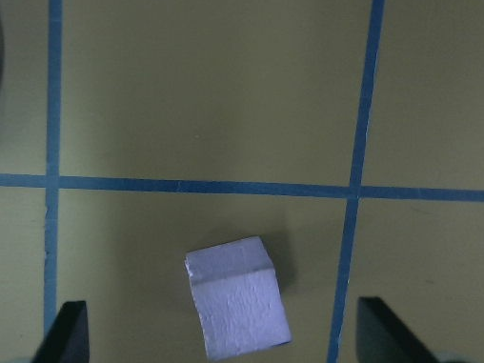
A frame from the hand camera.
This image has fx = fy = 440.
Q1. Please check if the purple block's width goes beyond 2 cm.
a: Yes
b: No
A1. a: Yes

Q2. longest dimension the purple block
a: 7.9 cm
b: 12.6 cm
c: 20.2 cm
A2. a: 7.9 cm

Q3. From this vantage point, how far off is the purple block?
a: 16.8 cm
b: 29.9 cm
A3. b: 29.9 cm

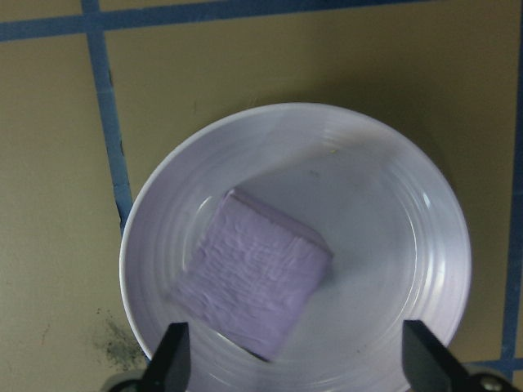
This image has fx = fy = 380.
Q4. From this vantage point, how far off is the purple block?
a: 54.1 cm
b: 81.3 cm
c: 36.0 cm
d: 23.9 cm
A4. d: 23.9 cm

